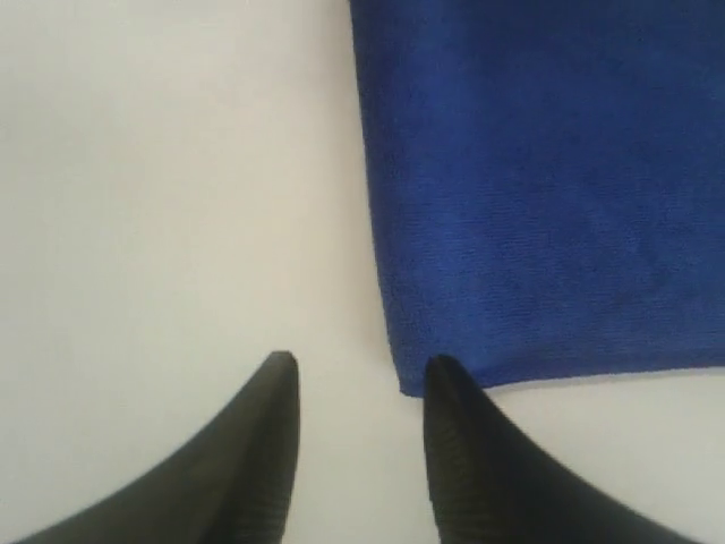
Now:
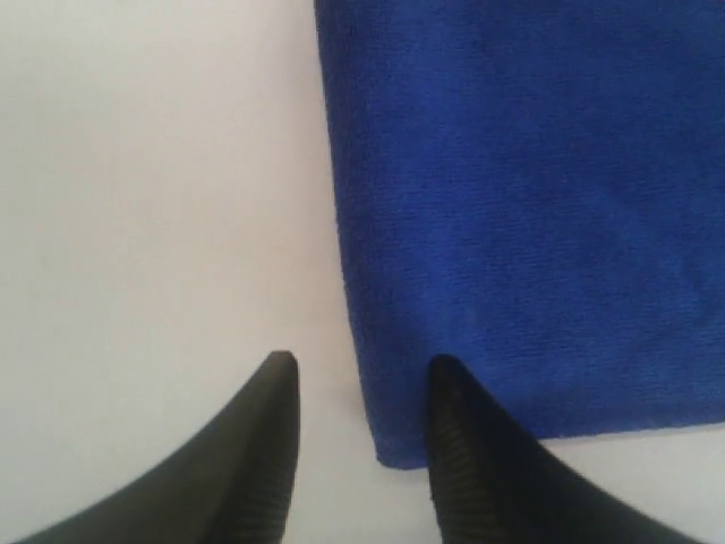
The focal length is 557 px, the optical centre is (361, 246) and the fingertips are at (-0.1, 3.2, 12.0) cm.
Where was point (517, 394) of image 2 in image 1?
[509, 345]
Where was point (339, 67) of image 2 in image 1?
[373, 87]
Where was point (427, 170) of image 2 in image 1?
[441, 167]
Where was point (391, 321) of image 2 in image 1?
[413, 283]
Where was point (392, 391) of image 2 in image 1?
[411, 334]
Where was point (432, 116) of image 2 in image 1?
[446, 125]
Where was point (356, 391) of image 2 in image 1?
[383, 339]
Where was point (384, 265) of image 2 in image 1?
[407, 241]
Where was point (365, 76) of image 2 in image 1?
[393, 95]
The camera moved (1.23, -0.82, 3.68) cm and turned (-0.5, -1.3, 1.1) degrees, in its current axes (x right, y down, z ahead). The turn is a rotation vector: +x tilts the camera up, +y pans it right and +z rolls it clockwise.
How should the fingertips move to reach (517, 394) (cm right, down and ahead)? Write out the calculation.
Match in image 1: (509, 345)
Lens distortion: small
Without the rotation = (509, 345) rotated by (0.5, 1.3, -1.1) degrees = (524, 338)
Shift in y = 338 - 394 = -56 px
Pixels from centre = 338 - 246 = 92 px
Depth = (focal length · move down - pixels from centre · move ahead) / shift = (557 · (-0.82) - 92 · 3.68) / (-56) = (-456.74 - 338.56) / (-56) = -795.3 / (-56) = 14.2 cm
Right of the camera = (x - centre x) · depth / focal length = (517 - 361) · 14.2 / 557 = 4.0 cm
Down from the camera = (y - centre y) · depth / focal length = (394 - 246) · 14.2 / 557 = 3.8 cm
Offset = (right, down, depth) - fingertips = (4.0, 3.8, 14.2) - (-0.1, 3.2, 12.0) = (4.1, 0.6, 2.2) cm
Would the fingertips close on that exact spot? no
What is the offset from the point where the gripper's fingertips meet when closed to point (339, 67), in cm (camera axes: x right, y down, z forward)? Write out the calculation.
Match in image 1: (373, 87)
Lens distortion: small
Without the rotation = (373, 87) rotated by (0.5, 1.3, -1.1) degrees = (383, 81)
Shift in x = 383 - 339 = 44 px
Pixels from centre = 383 - 361 = 22 px
Depth = (focal length · move right - pixels from centre · move ahead) / shift = (557 · 1.23 - 22 · 3.68) / 44 = (685.11 - 80.96) / 44 = 604.15 / 44 = 13.7 cm
Right of the camera = (x - centre x) · depth / focal length = (339 - 361) · 13.7 / 557 = -0.5 cm
Down from the camera = (y - centre y) · depth / focal length = (67 - 246) · 13.7 / 557 = -4.4 cm
Offset = (right, down, depth) - fingertips = (-0.5, -4.4, 13.7) - (-0.1, 3.2, 12.0) = (-0.4, -7.6, 1.7) cm
Would the fingertips close on that exact spot? no
